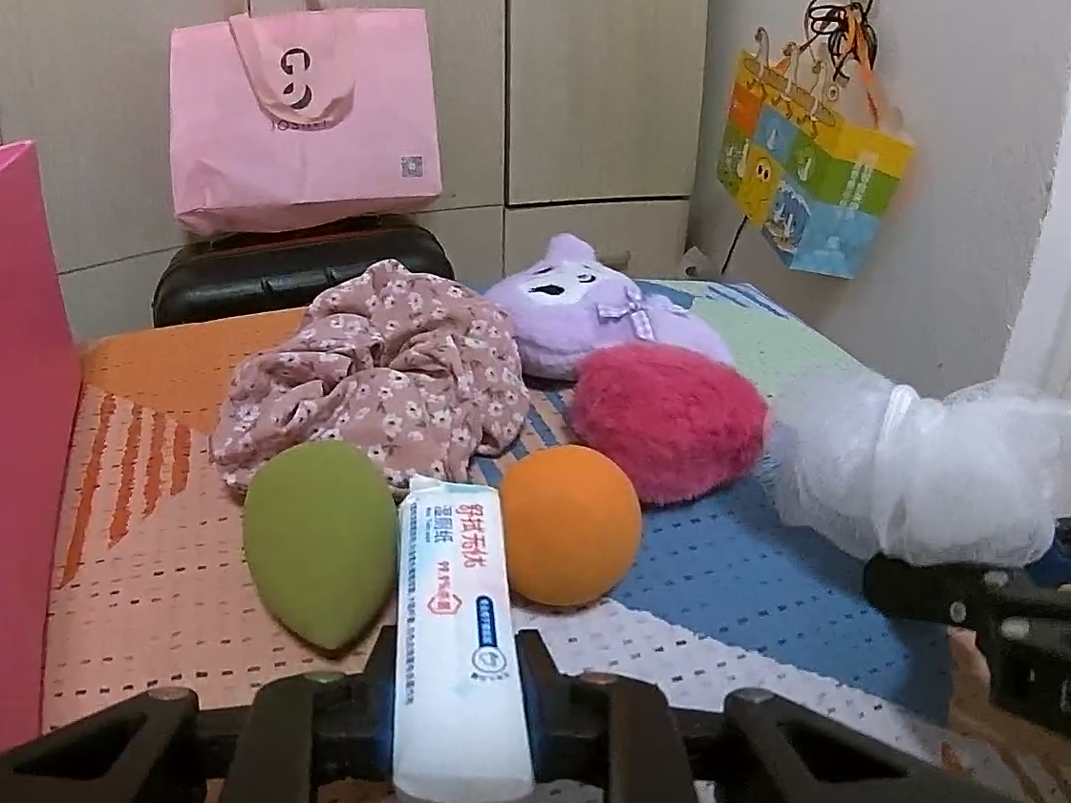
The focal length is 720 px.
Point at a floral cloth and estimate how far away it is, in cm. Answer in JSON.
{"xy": [375, 392], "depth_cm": 20.9}
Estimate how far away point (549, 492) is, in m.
0.176
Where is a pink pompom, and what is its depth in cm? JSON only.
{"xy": [667, 431], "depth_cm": 20.2}
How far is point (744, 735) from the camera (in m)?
0.085
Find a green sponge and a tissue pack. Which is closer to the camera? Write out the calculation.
Green sponge: pixel (318, 550), depth ~ 16.7 cm
Tissue pack: pixel (459, 645), depth ~ 12.3 cm
Comparison: 12.3 < 16.7
Answer: tissue pack
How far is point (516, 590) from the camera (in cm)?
18.3
